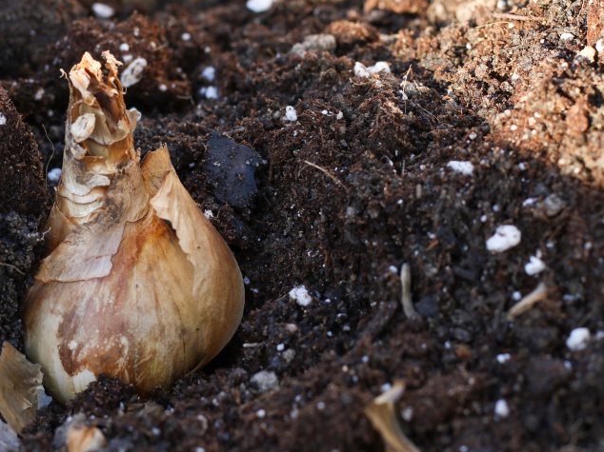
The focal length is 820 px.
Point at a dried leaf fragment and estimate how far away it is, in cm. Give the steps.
Location: (17, 388)
Opposite edges: (8, 343), (25, 426)
Size in the image = √((25 - 8)² + (426 - 343)²) = 85 px
Real size ≈ 1.8 cm
Depth = focal length · real size / size in the image = 820 · 1.8 / 85 = 17.4 cm
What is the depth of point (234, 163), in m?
0.198
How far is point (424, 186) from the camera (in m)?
0.167
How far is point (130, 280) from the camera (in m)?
0.170
